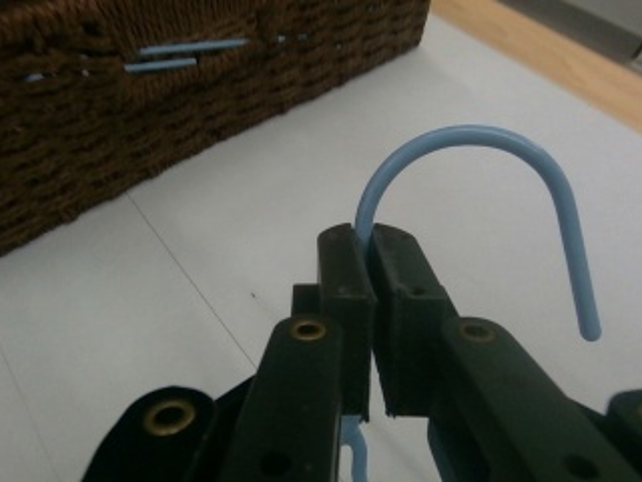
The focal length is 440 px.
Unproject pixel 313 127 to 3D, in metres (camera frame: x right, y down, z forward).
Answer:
(-0.005, -0.077, 0.297)

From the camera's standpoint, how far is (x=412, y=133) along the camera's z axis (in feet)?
0.970

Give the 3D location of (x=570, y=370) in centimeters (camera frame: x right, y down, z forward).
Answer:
(12.2, 6.3, 21.1)

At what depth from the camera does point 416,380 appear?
0.077 m

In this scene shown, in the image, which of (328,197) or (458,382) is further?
(328,197)

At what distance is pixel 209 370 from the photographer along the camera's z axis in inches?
8.21

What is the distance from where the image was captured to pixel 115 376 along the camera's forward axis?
0.206 metres

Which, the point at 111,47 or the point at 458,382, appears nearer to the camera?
the point at 458,382

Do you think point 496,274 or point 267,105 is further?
point 267,105

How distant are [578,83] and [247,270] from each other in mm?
318

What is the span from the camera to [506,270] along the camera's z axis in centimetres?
24.1

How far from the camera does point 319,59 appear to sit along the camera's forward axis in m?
0.290

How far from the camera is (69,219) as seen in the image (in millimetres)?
248

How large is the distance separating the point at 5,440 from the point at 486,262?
24.9 cm

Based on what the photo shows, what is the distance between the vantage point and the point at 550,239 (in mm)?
252

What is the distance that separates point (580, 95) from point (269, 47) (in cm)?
25.9

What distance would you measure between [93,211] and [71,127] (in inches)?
2.26

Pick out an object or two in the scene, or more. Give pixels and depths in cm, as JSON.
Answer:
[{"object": "hook", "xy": [504, 139], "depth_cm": 9.6}, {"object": "white table cover", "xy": [199, 302], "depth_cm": 22.7}]
